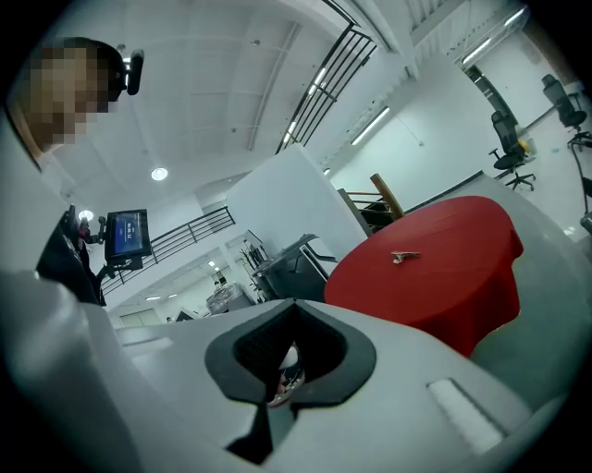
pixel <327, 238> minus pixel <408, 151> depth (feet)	-2.7
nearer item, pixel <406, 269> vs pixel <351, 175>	pixel <406, 269>
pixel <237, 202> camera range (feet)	11.9
